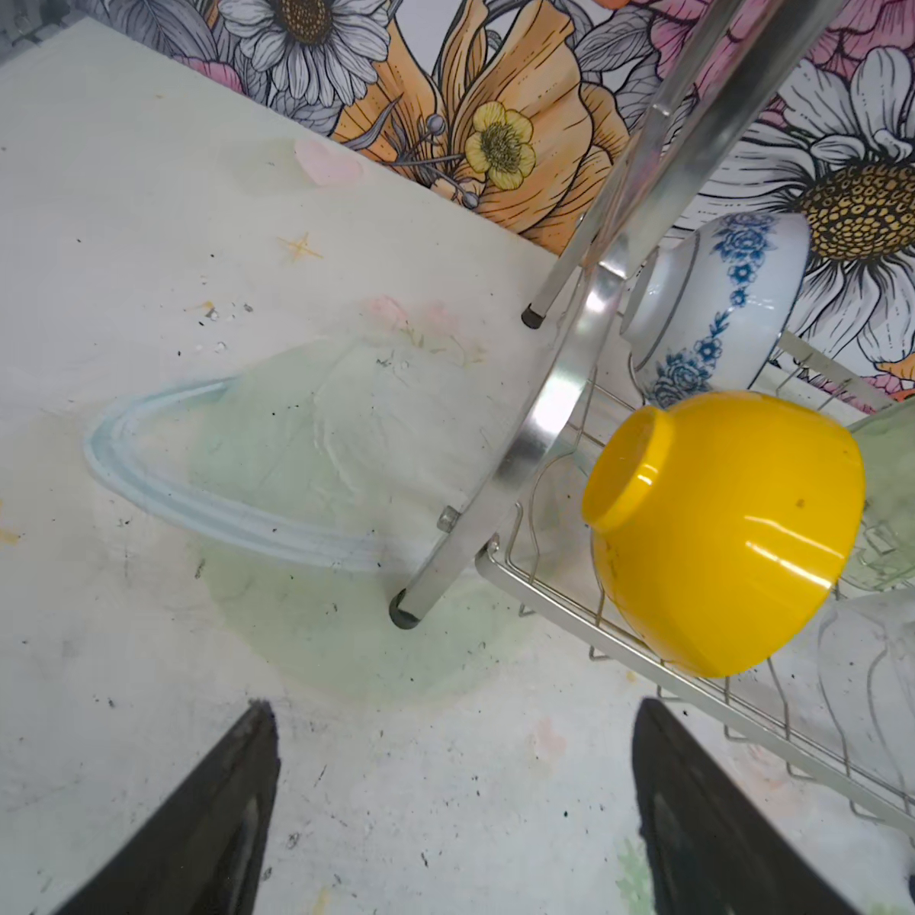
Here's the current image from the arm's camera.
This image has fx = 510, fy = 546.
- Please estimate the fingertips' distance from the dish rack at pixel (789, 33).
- The fingertips are 6.8 inches from the dish rack at pixel (789, 33).
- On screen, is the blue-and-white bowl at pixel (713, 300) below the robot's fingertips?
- No.
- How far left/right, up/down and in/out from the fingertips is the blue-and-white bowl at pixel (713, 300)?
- Looks like 4.8 inches to the right, 1.4 inches up and 7.0 inches forward.
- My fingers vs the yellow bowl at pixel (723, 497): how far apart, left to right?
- Approximately 3.6 inches to the right.
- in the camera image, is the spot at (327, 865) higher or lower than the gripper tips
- The spot at (327, 865) is lower in the camera image.
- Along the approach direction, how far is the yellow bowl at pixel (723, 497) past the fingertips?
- Estimated 3.3 inches.
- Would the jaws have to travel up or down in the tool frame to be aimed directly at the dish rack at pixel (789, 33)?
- In the gripper's frame, pointing straight at the dish rack at pixel (789, 33) requires the gripper to move up.
